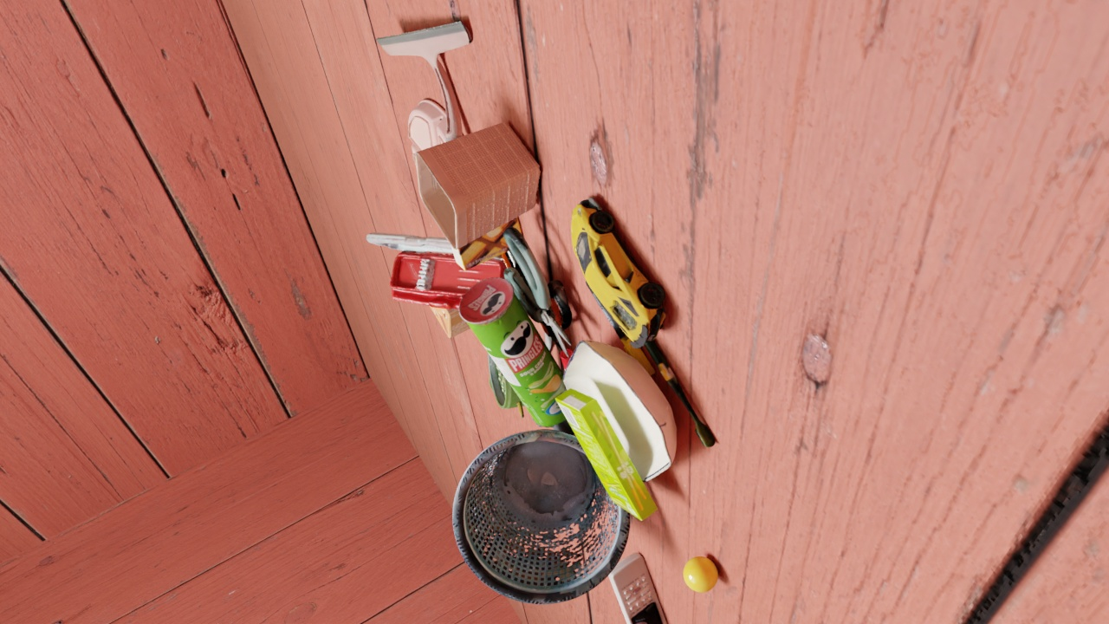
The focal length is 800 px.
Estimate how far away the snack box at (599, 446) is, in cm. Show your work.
Edges: (568, 389), (644, 519)
Physical size across the view ≈ 17.7 cm
Size in pixels = √((644 − 568)² + (519 − 389)²) = 151 px
Depth = focal length × physical size / size in pixels = 800 × 17.7 / 151 = 93.8 cm
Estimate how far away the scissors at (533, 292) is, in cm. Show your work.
Edges: (503, 235), (570, 343)
Physical size across the view ≈ 15.2 cm
Size in pixels = √((570 − 503)² + (343 − 235)²) = 127 px
Depth = focal length × physical size / size in pixels = 800 × 15.2 / 127 = 95.7 cm
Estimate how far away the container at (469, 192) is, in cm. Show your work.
Edges: (425, 205), (529, 150)
Physical size across the view ≈ 13.0 cm
Size in pixels = √((529 − 425)² + (205 − 150)²) = 118 px
Depth = focal length × physical size / size in pixels = 800 × 13.0 / 118 = 88.1 cm
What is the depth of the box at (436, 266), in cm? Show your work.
Edges: (366, 237), (505, 268)
Physical size across the view ≈ 19.9 cm
Size in pixels = √((505 − 366)² + (268 − 237)²) = 142 px
Depth = focal length × physical size / size in pixels = 800 × 19.9 / 142 = 112.1 cm
